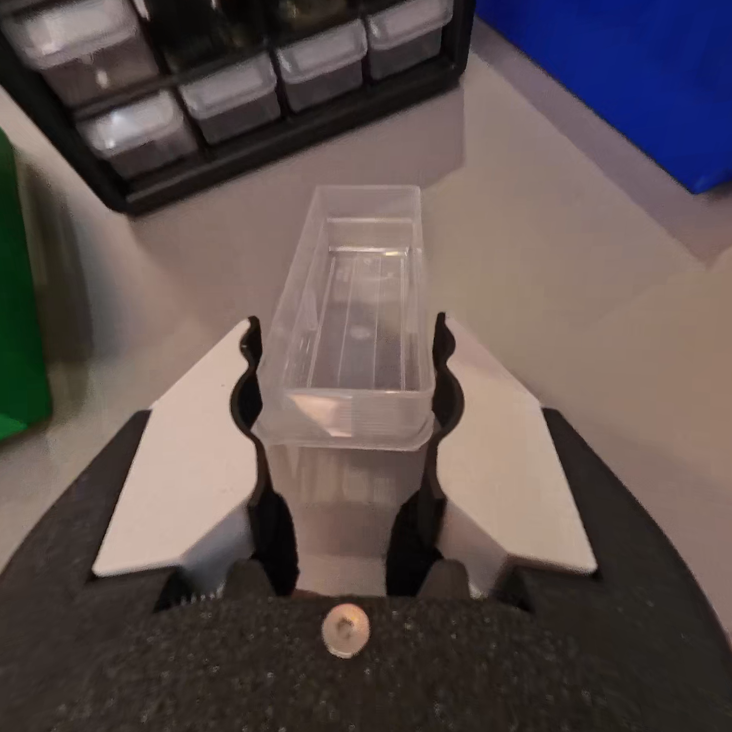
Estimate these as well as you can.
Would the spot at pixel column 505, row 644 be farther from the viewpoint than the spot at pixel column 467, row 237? No
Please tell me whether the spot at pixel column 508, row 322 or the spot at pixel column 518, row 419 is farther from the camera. The spot at pixel column 508, row 322
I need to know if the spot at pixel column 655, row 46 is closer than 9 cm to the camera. No
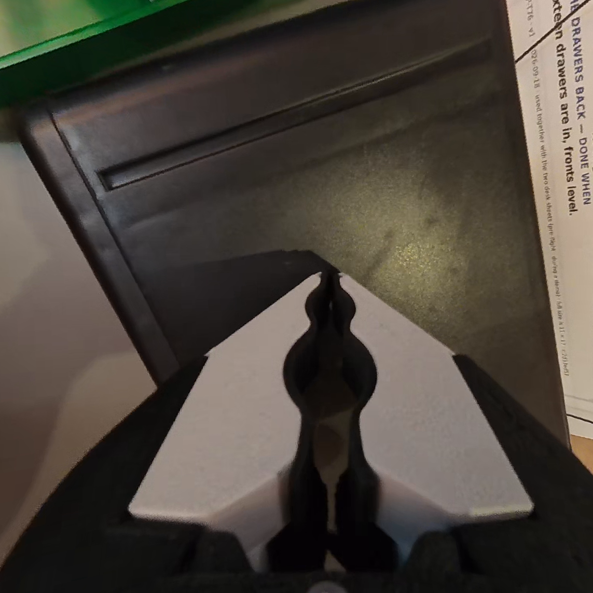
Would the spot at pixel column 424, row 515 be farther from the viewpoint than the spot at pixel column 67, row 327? No
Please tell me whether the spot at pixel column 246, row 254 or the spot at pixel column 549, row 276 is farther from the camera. The spot at pixel column 549, row 276
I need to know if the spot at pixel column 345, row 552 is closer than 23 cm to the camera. Yes
